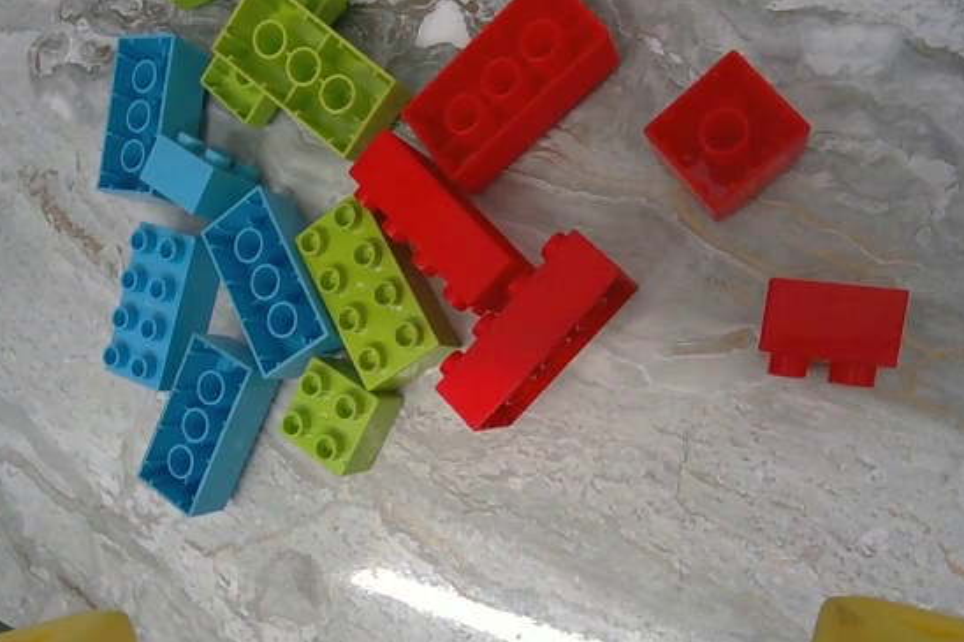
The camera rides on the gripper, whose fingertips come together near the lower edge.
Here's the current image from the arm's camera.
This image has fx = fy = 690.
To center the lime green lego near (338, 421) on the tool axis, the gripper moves 2 inches to the left and 2 inches down.
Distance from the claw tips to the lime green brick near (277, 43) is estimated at 9 inches.
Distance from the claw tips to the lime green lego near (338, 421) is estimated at 6 inches.
